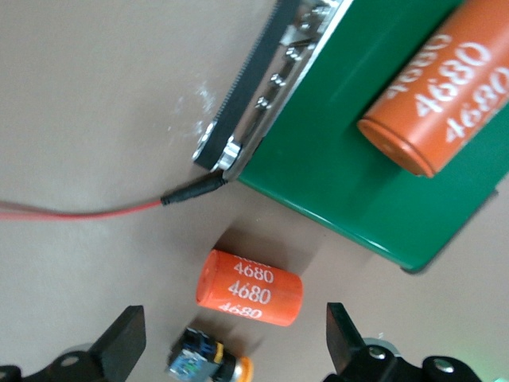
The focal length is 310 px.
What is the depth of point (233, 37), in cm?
20.5
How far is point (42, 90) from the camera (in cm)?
20.2
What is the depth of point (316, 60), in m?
0.154
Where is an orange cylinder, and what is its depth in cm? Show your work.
Location: (451, 87)
Opposite edges: (418, 52), (492, 117)
Apparent span = √((492 - 418)² + (117 - 52)²) = 98 px
Actual span ≈ 4.9 cm
Distance = focal length · actual span / apparent span = 310 · 4.9 / 98 = 15.5 cm
